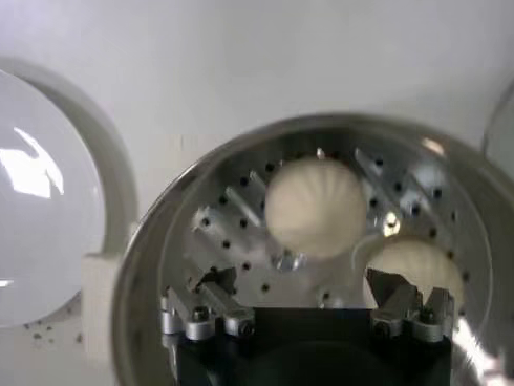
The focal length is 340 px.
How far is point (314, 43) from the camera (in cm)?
38.9
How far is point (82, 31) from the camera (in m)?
0.382
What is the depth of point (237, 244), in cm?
28.6
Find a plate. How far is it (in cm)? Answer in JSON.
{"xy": [8, 231], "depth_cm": 42.4}
